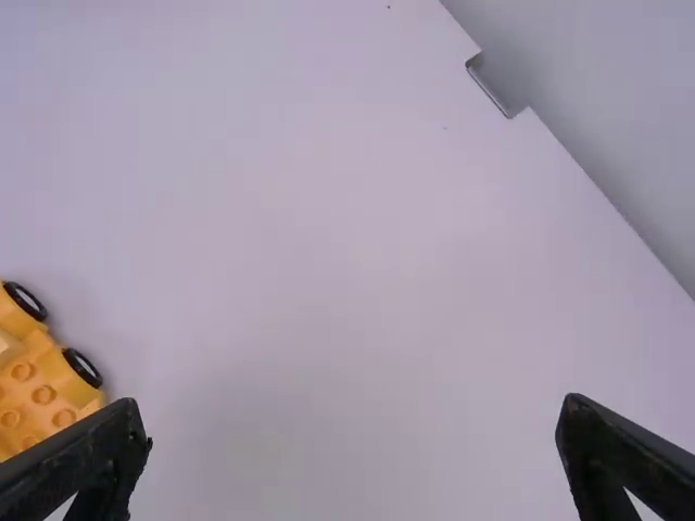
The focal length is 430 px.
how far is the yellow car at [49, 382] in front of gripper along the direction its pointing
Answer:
95 mm along the approach axis.
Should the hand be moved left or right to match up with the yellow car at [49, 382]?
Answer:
Easy: left.
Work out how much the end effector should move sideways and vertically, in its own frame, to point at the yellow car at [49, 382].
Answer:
You'd move 152 mm to the left and 73 mm down.
